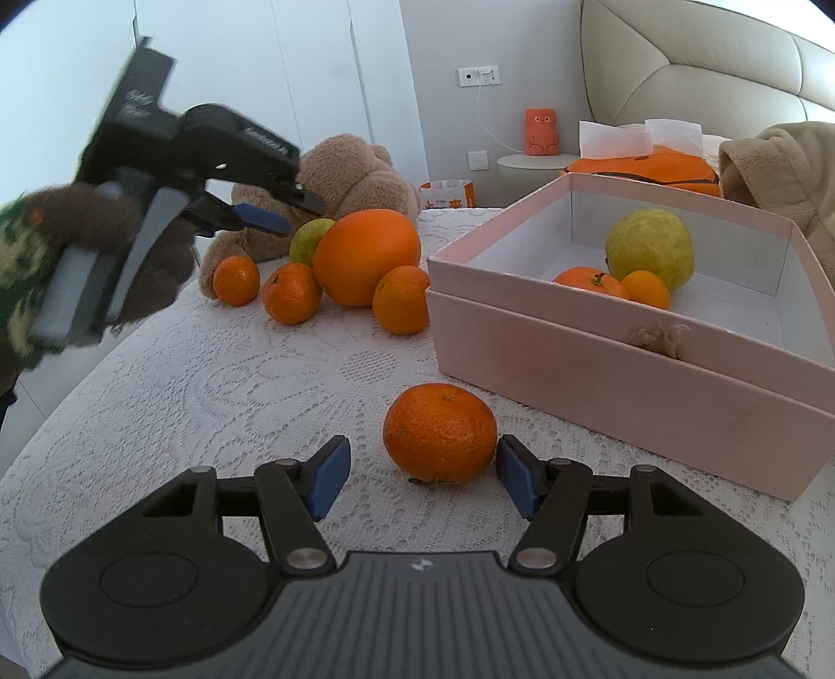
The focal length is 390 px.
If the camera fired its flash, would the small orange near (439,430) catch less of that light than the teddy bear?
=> no
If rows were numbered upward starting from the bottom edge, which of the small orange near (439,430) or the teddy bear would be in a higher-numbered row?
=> the teddy bear
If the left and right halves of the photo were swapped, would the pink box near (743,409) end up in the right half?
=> no
